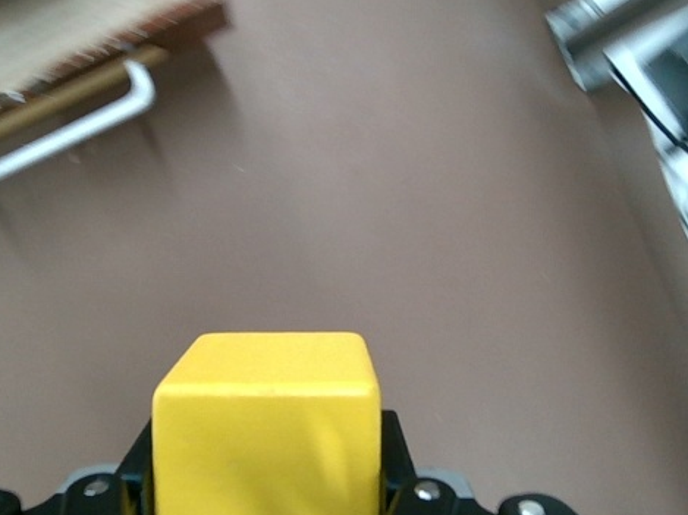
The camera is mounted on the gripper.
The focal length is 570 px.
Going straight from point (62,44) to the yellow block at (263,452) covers 430 millimeters.
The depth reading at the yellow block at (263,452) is 127 millimeters.
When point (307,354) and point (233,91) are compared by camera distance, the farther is point (233,91).
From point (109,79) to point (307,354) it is 384 millimeters.
